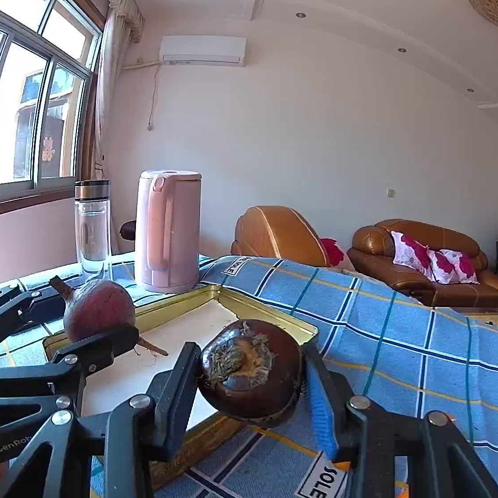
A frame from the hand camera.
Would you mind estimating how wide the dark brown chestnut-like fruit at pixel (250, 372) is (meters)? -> 0.041 meters.
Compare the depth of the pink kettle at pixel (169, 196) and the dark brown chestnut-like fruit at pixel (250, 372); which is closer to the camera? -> The dark brown chestnut-like fruit.
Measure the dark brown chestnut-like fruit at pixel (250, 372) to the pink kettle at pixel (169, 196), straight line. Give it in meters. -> 0.387 meters.
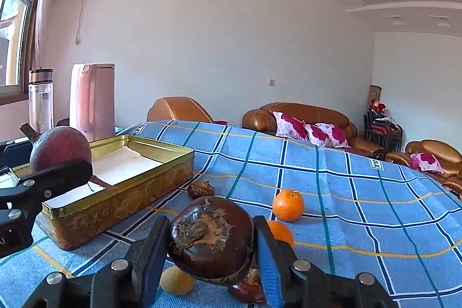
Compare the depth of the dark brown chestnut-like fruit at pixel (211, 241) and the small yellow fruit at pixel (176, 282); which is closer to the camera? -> The dark brown chestnut-like fruit.
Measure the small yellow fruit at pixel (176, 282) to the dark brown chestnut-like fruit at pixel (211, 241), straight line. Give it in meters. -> 0.095 meters.
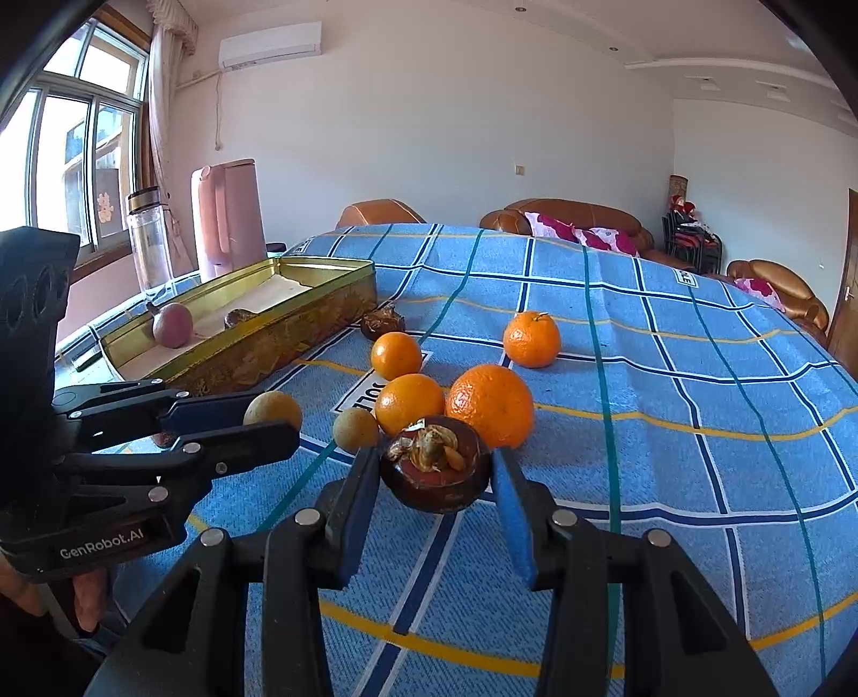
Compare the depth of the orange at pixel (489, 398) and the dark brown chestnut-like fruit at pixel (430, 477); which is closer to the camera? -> The dark brown chestnut-like fruit.
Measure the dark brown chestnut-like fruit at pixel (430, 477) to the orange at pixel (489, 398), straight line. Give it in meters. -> 0.063 meters.
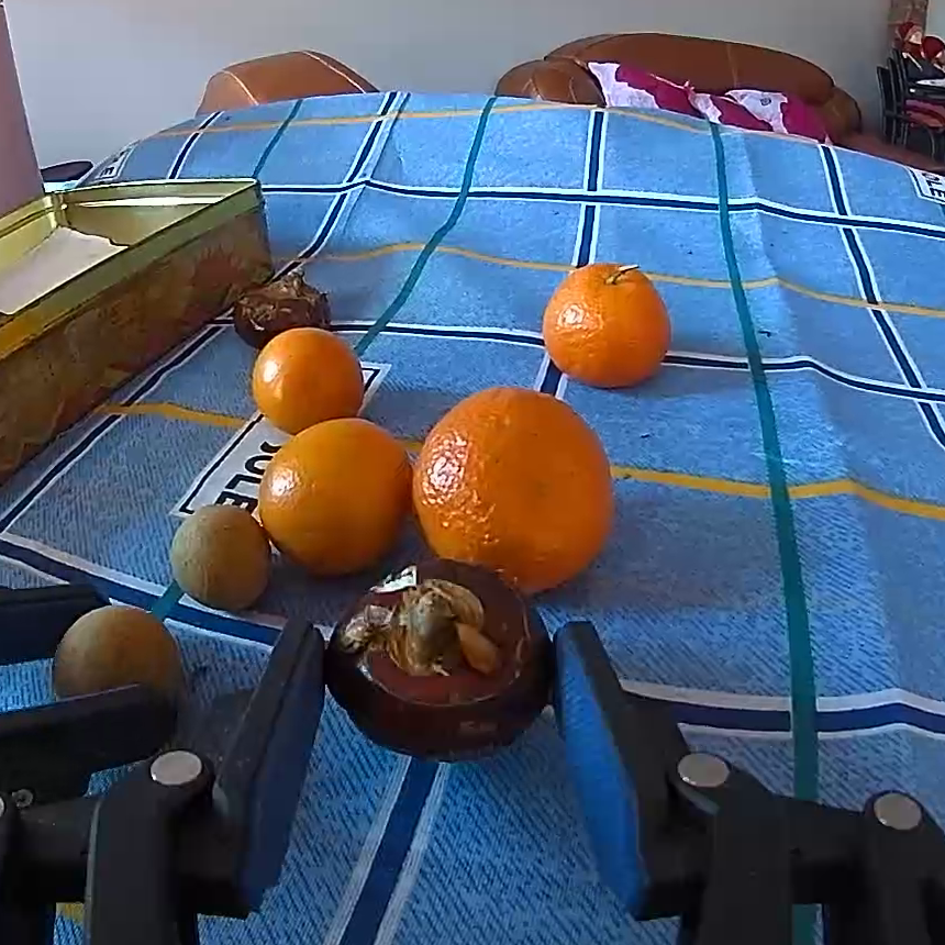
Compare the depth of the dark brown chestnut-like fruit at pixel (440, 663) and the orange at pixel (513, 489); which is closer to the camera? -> The dark brown chestnut-like fruit.
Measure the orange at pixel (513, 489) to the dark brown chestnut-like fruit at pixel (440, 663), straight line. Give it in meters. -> 0.047 meters.
